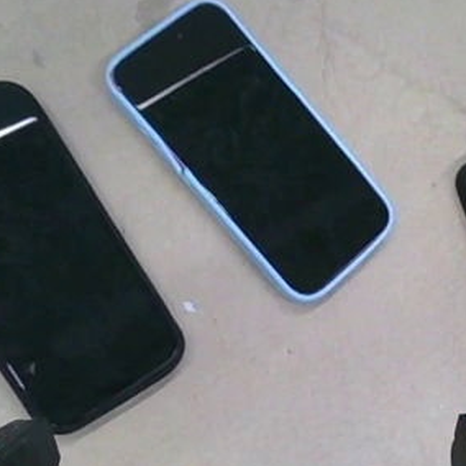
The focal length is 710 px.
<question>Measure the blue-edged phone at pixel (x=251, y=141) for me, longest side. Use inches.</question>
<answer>Measured along its longest side, the blue-edged phone at pixel (x=251, y=141) is about 6.0 in.</answer>
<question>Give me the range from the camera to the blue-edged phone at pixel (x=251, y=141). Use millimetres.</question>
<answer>The blue-edged phone at pixel (x=251, y=141) lies at roughly 346 mm from the camera.</answer>
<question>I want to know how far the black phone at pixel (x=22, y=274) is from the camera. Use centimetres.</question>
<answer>The black phone at pixel (x=22, y=274) lies at roughly 30.6 cm from the camera.</answer>
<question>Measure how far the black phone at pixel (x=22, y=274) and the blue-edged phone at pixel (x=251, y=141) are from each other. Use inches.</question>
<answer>Going straight from the black phone at pixel (x=22, y=274) to the blue-edged phone at pixel (x=251, y=141) covers 4.9 in.</answer>
